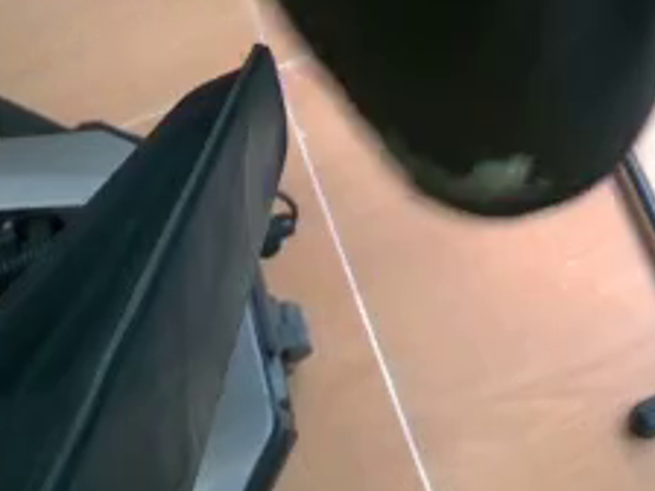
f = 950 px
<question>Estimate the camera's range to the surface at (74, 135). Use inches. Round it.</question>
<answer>39 in</answer>
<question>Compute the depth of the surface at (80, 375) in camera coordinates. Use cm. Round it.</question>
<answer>13 cm</answer>
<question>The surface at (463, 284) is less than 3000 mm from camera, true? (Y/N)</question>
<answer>Y</answer>
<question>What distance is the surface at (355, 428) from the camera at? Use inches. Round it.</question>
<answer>45 in</answer>
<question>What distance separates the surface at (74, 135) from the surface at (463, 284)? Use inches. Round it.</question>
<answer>18 in</answer>
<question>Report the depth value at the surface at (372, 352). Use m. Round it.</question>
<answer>1.15 m</answer>
